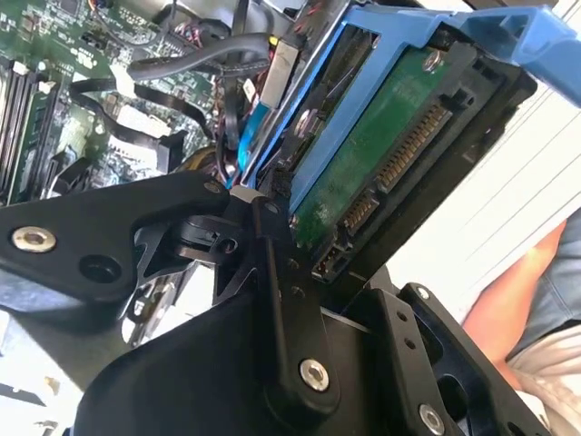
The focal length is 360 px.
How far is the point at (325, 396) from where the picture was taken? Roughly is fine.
6 cm
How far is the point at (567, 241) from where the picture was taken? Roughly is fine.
71 cm
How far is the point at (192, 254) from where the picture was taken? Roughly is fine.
10 cm
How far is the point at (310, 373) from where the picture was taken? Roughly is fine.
6 cm
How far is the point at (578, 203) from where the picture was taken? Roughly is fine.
40 cm
